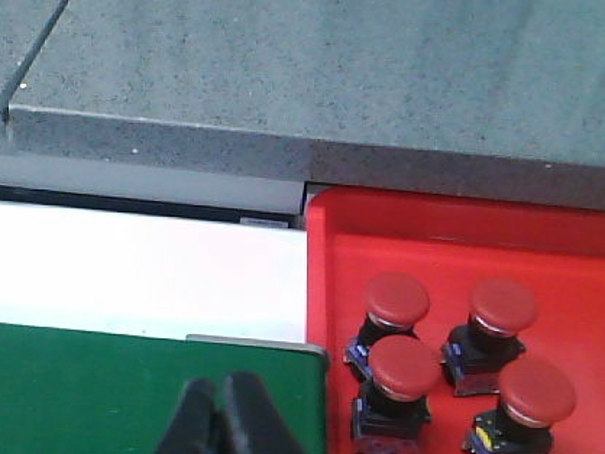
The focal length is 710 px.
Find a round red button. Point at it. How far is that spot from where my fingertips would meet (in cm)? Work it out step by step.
Where the fingertips would meet: at (235, 433), depth: about 11.7 cm
Round red button: at (405, 366), depth: about 37.4 cm
Forward = object depth - fingertip depth = 37.4 - 11.7 = 25.7 cm
Right of the fingertips: about 9.6 cm
Down from the fingertips: about 3.5 cm
Distance = sqrt(forward^2 + right^2 + down^2) = sqrt(25.7^2 + 9.6^2 + 3.5^2) = 27.7 cm
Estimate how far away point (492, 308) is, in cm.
41.0
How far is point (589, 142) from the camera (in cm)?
50.4
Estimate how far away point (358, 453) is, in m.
0.412
